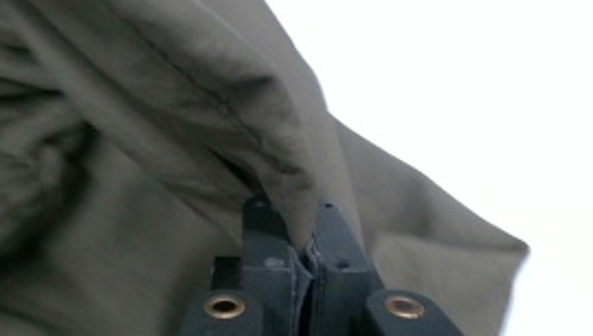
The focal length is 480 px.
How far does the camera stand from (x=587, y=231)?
0.759ft

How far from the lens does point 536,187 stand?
0.776ft

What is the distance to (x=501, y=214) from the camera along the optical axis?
0.223 m

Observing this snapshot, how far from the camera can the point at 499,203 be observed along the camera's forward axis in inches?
8.89

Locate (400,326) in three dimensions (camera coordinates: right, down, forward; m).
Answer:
(0.014, 0.022, 0.067)

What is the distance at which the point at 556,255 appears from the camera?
0.220 m

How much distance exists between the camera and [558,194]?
0.238 m

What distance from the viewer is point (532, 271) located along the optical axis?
0.213 metres

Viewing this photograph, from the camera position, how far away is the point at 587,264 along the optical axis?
22.2 centimetres

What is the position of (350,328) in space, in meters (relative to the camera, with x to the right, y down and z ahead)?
(0.009, 0.026, 0.078)
